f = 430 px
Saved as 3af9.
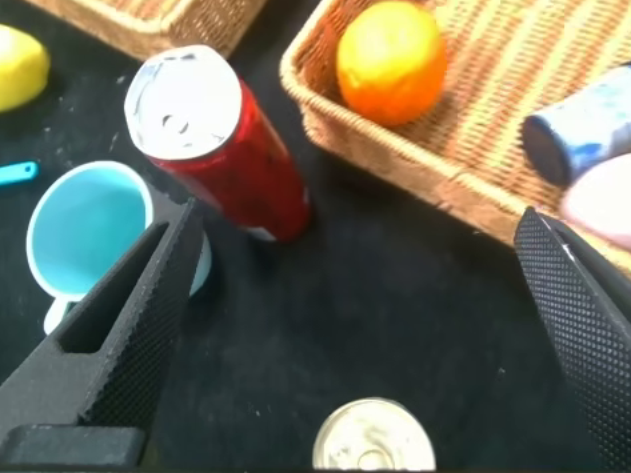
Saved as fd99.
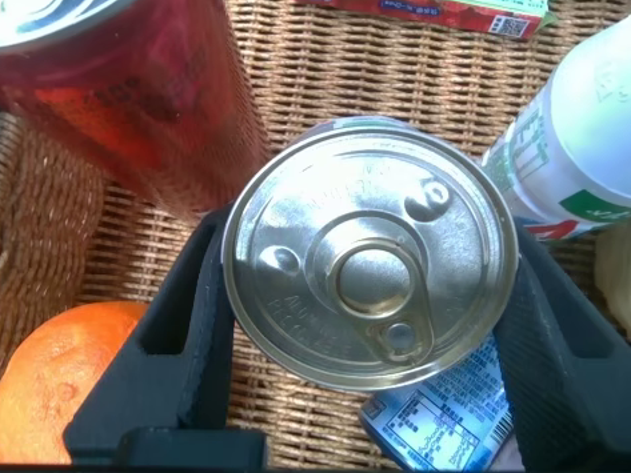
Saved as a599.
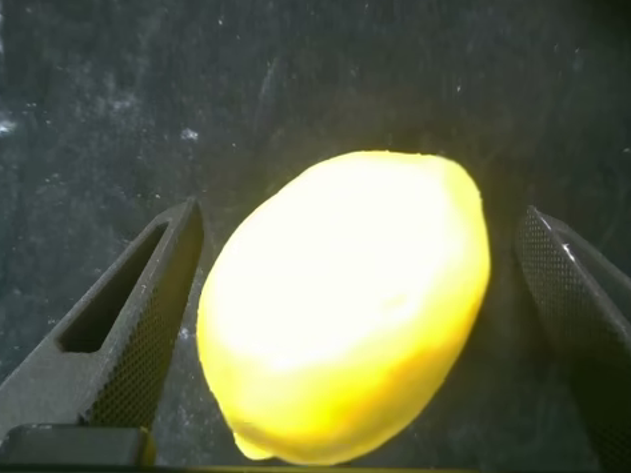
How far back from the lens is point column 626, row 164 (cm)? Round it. Around 13cm.
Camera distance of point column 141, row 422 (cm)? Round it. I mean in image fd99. Around 7cm.
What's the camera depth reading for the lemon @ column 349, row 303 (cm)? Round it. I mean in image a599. Around 8cm.
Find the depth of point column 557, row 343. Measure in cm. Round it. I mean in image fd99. Around 8cm.
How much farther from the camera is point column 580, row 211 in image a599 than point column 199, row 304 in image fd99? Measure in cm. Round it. 4cm.
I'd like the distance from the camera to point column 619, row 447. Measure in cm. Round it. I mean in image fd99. Around 6cm.
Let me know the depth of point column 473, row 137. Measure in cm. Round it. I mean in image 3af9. Around 30cm.
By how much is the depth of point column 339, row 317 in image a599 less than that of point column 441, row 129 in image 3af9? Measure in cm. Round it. 23cm.
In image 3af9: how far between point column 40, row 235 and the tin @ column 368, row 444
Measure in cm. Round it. Around 22cm.
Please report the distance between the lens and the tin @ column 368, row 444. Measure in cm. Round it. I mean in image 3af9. Around 24cm.
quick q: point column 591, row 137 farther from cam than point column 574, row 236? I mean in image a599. Yes.
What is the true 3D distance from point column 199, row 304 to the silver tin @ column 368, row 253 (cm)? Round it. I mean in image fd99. Around 4cm.
